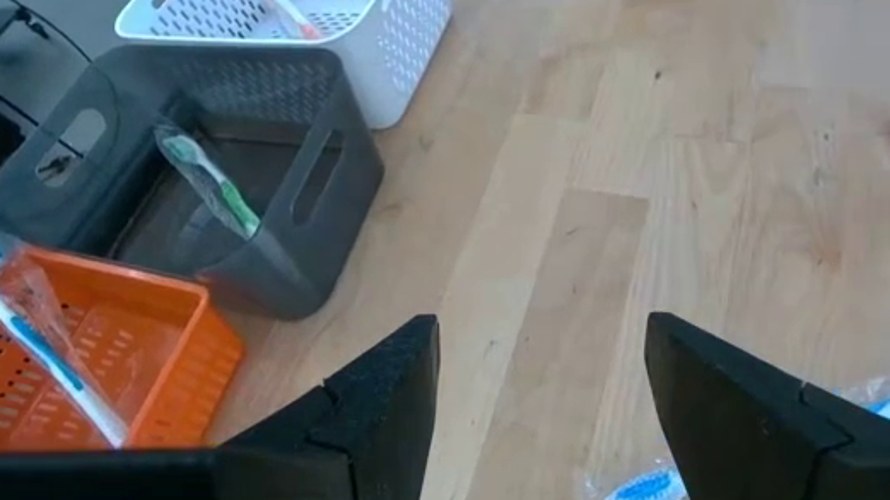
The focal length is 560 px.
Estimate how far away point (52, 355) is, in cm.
28.7
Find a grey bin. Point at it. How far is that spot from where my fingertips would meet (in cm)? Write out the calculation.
Where the fingertips would meet: pixel (539, 332), depth ~ 11.0 cm
Grey bin: pixel (101, 203), depth ~ 36.6 cm
Ahead = object depth - fingertip depth = 36.6 - 11.0 = 25.6 cm
Right of the fingertips ~ -26.8 cm
Down from the fingertips ~ -4.0 cm
Total distance = sqrt(ahead**2 + right**2 + down**2) = sqrt(25.6**2 + (-26.8)**2 + (-4.0)**2) = 37.3 cm
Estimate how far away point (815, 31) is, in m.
0.331
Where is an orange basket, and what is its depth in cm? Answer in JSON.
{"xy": [147, 333], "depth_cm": 32.8}
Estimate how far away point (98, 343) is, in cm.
33.1
